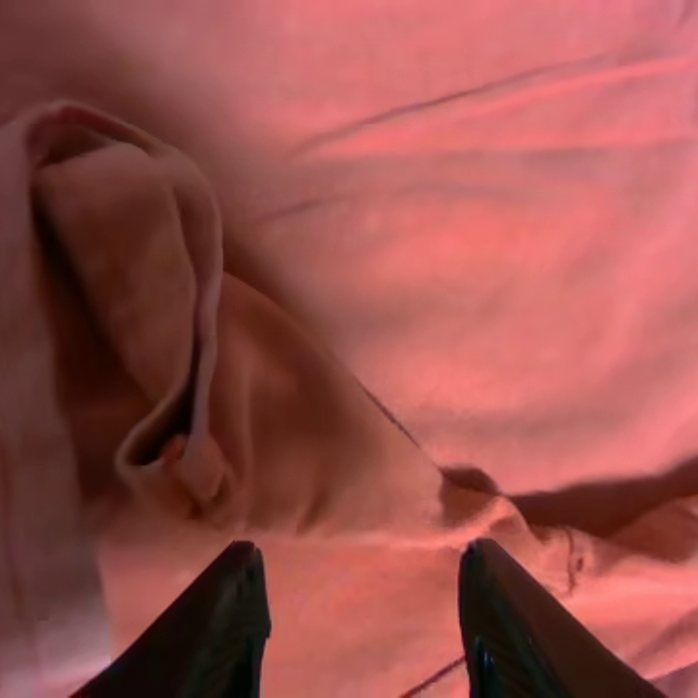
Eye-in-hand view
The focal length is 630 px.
camera to the coral cloth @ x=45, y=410 distance pls
Roughly is fine. Roughly 108 millimeters
Give me the in-plane correction for aiming the gripper at the coral cloth. Roughly is fine. Left by 54 millimeters; up by 15 millimeters
